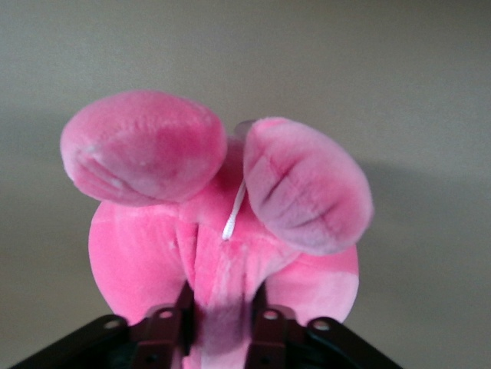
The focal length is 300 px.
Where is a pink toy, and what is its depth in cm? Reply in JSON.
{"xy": [207, 207], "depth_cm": 14.5}
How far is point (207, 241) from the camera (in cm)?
13.9
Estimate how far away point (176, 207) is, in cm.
14.9
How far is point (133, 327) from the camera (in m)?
0.116
